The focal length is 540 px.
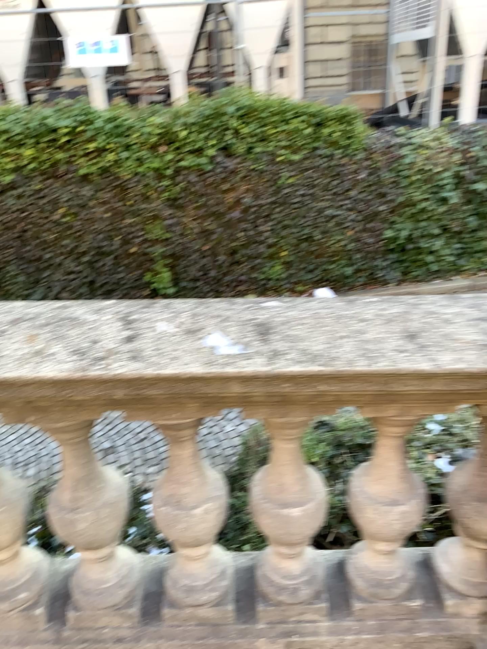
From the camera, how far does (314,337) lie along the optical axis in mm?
1090

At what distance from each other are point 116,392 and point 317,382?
39 cm

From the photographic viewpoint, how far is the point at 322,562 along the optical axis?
158 cm

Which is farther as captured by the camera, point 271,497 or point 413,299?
point 271,497

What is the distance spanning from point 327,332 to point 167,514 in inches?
24.6

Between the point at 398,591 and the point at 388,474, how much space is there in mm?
401

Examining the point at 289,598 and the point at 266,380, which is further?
the point at 289,598

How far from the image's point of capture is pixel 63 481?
1327mm

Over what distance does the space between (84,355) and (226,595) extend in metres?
0.90

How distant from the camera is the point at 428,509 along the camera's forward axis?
4.74ft

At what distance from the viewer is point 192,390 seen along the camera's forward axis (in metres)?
1.04

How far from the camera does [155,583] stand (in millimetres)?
1500

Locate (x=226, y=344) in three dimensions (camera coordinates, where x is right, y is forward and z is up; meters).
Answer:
(-0.03, 1.07, -0.05)

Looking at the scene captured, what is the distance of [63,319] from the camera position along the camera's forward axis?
1.15 metres

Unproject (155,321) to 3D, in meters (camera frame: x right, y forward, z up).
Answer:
(-0.19, 1.14, -0.01)

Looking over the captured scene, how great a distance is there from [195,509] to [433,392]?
648 millimetres

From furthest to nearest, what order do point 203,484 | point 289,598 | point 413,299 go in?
point 289,598, point 203,484, point 413,299

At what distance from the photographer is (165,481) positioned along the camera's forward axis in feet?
4.37

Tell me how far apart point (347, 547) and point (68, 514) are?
1058 mm

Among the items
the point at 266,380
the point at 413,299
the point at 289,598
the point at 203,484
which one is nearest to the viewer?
the point at 266,380

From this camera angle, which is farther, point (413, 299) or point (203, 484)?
point (203, 484)

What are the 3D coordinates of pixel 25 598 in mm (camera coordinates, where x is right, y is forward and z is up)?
(-589, 1459, -762)

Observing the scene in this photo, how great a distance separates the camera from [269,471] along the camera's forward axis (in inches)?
52.7
